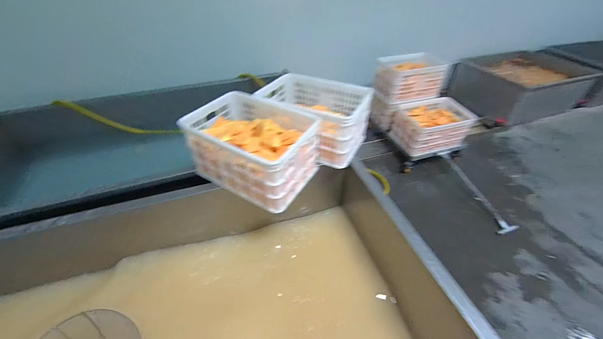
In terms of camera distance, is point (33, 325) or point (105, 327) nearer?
point (105, 327)

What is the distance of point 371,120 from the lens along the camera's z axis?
2.184m

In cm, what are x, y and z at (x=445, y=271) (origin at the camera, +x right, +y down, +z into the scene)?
(47.8, 33.6, 84.2)

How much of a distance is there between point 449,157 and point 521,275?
0.847m

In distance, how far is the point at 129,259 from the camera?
1204mm

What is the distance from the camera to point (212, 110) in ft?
3.733

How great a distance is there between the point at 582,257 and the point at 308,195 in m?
1.459

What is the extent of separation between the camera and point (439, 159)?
188.0 centimetres

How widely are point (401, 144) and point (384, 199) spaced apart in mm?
981

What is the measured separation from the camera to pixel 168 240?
49.31 inches

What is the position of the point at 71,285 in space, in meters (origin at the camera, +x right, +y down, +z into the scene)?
(-1.025, 0.519, 1.134)

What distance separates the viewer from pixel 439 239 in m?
1.910

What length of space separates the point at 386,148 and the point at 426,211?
0.600 metres

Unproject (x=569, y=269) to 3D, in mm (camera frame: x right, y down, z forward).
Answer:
(1401, 522, 1327)

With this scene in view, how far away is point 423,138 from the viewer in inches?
71.81

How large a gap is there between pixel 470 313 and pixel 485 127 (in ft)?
7.129

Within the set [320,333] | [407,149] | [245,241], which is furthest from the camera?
[407,149]

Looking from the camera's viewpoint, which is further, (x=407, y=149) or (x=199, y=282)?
(x=407, y=149)

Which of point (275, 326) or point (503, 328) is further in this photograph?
point (503, 328)

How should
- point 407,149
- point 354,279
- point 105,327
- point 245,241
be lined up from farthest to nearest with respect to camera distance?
point 407,149 → point 245,241 → point 354,279 → point 105,327

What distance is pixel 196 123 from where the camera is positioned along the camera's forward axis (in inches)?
43.07

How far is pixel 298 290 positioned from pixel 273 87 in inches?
39.67

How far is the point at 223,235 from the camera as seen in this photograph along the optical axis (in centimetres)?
138.3
